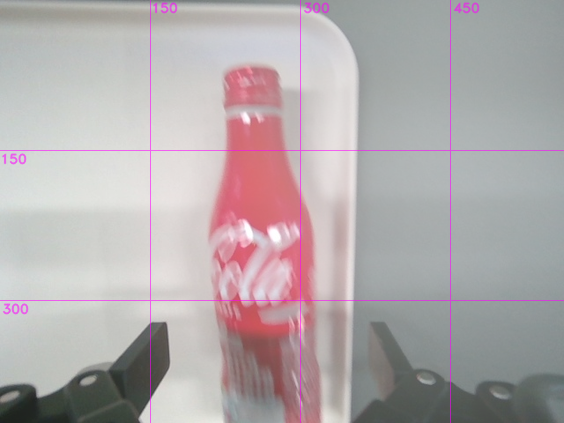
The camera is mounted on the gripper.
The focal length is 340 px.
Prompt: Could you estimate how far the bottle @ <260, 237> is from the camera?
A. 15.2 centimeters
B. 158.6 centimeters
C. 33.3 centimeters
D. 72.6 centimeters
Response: A. 15.2 centimeters

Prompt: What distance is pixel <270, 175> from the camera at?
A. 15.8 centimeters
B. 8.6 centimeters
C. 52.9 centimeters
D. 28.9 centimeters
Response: A. 15.8 centimeters

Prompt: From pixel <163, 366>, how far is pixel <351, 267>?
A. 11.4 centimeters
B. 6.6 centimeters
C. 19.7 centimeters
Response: A. 11.4 centimeters

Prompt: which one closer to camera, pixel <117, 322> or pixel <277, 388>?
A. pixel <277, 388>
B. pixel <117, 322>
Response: A. pixel <277, 388>

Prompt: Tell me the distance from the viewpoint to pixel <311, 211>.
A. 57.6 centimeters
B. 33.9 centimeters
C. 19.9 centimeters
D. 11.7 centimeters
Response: C. 19.9 centimeters

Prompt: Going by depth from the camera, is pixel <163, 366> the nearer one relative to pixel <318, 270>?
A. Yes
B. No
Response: A. Yes

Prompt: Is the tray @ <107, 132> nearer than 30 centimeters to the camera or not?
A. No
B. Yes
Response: B. Yes

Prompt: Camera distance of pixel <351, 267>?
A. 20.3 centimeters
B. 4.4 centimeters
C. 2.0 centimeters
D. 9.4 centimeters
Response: A. 20.3 centimeters

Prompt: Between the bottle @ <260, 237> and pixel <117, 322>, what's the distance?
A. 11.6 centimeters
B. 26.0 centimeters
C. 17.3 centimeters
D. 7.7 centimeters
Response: A. 11.6 centimeters

